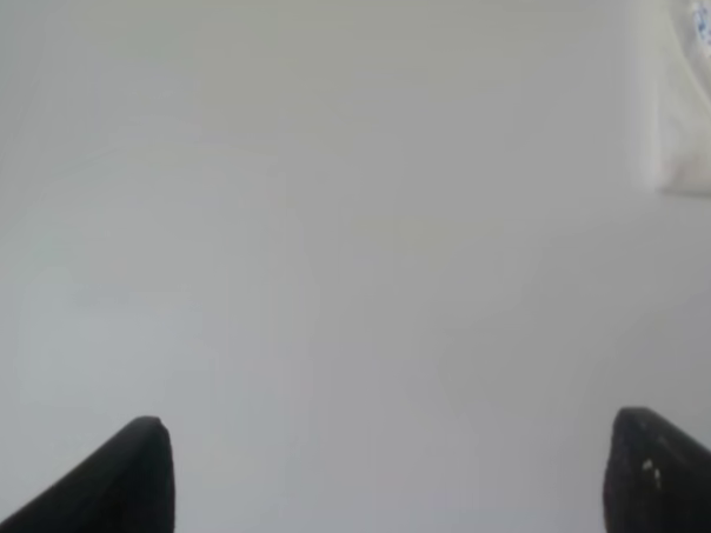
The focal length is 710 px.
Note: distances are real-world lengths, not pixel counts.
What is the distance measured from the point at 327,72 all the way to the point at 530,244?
0.554 ft

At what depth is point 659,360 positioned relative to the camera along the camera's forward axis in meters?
0.42

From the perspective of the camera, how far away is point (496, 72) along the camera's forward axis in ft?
1.50

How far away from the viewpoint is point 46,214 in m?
0.46

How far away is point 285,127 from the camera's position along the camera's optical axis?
0.46 meters

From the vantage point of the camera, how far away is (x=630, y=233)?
1.429ft

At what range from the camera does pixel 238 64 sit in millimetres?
466

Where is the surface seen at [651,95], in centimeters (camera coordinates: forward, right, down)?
(44.8, 18.3, -10.6)

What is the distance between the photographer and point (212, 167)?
0.46 m

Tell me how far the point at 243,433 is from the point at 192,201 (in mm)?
147

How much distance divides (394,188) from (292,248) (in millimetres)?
74

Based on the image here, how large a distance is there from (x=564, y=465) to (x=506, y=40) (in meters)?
0.26

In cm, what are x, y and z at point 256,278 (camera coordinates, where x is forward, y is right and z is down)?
(44.2, -6.2, 0.7)

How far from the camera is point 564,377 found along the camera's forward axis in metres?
0.42

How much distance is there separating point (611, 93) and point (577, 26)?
49 millimetres

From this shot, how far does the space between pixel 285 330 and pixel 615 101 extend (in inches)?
9.77

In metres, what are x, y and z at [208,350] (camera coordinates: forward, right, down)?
(0.436, -0.089, 0.051)

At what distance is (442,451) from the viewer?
420 millimetres
